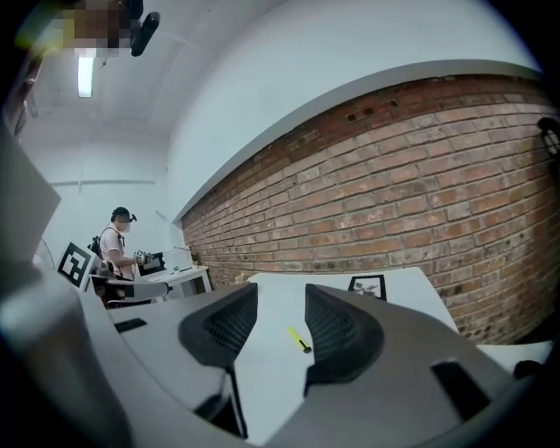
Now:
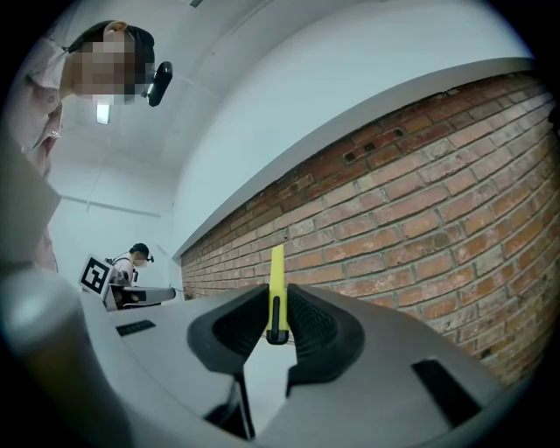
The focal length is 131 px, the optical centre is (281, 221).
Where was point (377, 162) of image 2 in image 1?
[373, 124]
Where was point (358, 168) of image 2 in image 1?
[357, 127]
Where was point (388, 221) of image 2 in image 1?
[378, 170]
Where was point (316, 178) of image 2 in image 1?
[322, 133]
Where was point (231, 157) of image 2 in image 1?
[239, 112]
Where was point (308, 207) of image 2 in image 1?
[314, 157]
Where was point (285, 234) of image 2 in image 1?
[294, 180]
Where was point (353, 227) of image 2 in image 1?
[351, 173]
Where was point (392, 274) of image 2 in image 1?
[380, 209]
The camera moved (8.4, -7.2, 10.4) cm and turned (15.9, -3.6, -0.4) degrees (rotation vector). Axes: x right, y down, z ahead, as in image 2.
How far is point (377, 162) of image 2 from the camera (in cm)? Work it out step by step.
Match in image 1: (373, 124)
Lens distortion: too large to triangulate
Estimated depth ≈ 34.0 cm
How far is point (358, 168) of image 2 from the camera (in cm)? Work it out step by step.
Match in image 1: (357, 127)
Lens distortion: too large to triangulate
Estimated depth ≈ 37.8 cm
